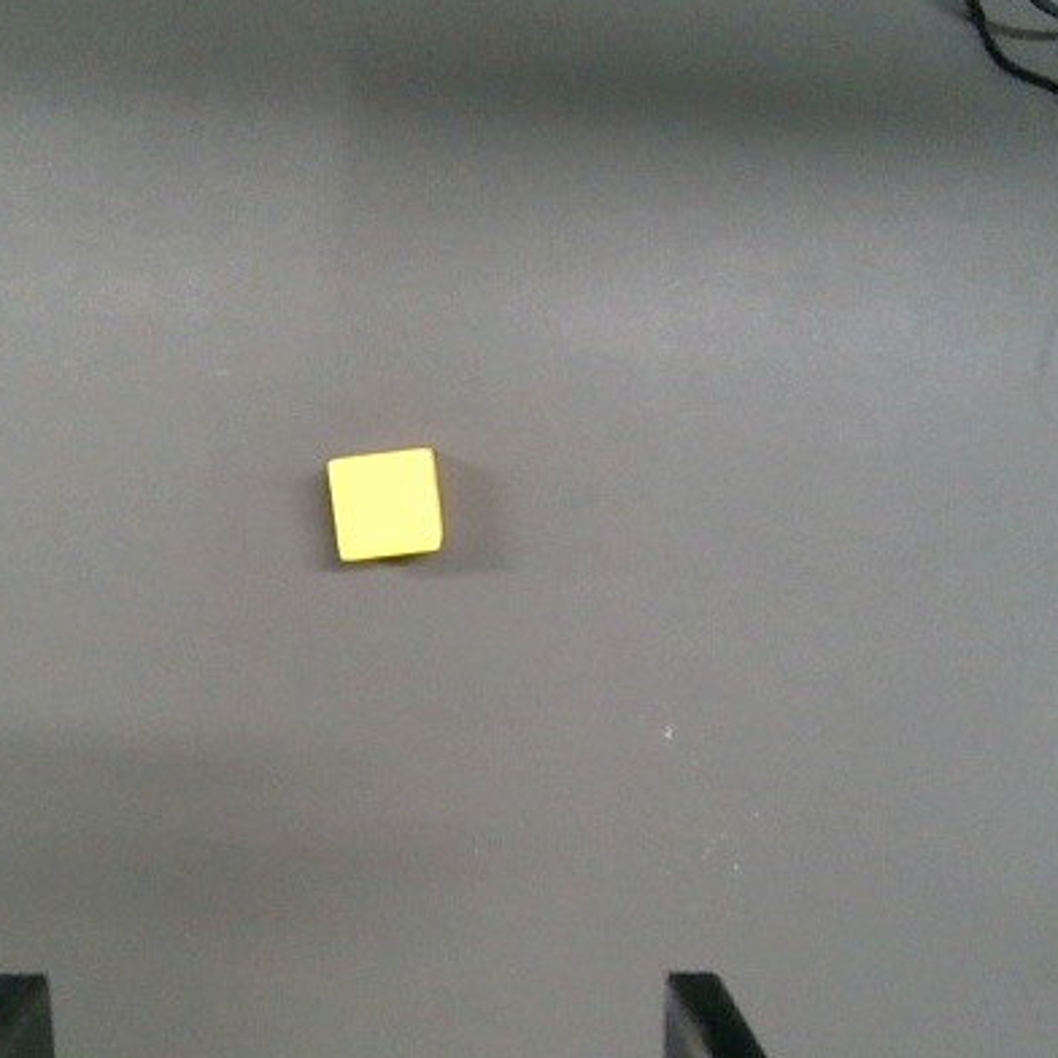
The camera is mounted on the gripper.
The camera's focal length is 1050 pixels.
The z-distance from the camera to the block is 51.0 cm.
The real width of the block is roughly 5.1 cm.
